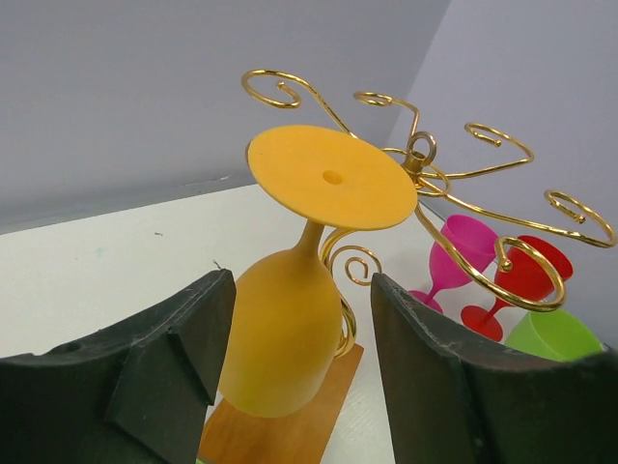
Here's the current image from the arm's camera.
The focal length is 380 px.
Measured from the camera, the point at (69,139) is 51.1 centimetres away.
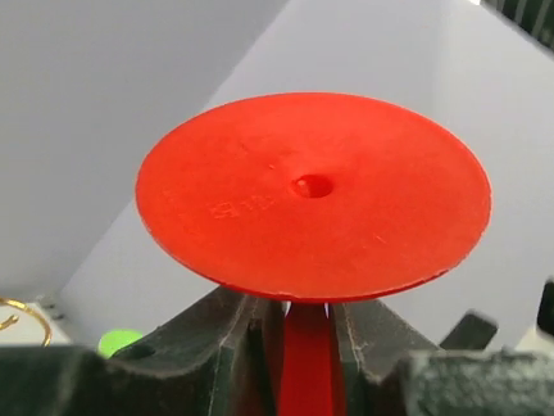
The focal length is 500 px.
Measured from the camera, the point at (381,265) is 8.7 centimetres away.
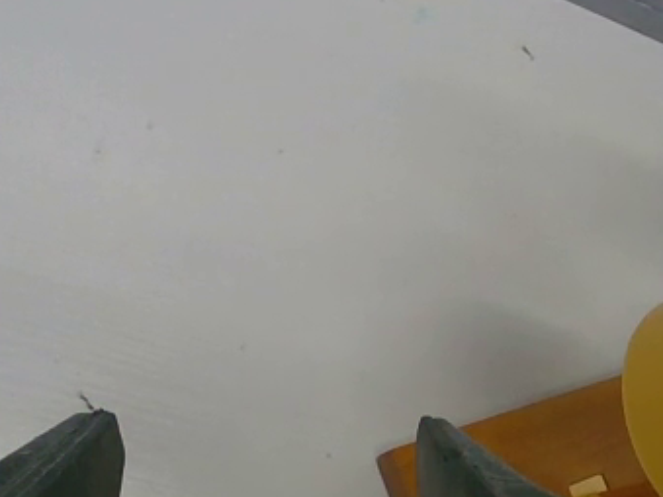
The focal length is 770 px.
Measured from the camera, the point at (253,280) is 40.2 centimetres away.
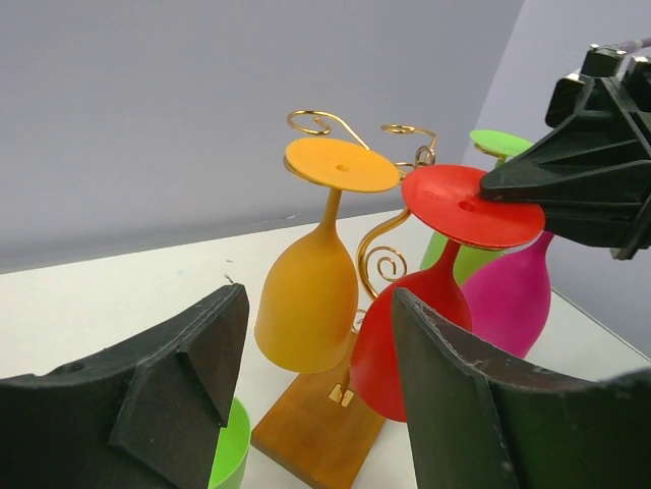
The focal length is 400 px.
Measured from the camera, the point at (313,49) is 66.1 centimetres away.
